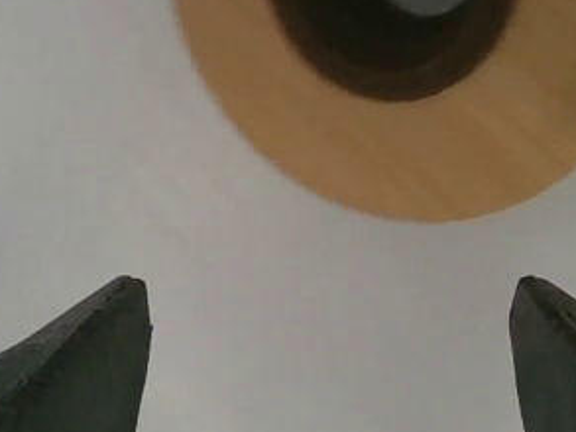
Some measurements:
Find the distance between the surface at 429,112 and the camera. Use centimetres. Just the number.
18.7
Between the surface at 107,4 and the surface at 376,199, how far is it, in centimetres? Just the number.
11.2
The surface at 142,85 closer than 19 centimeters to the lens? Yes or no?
no
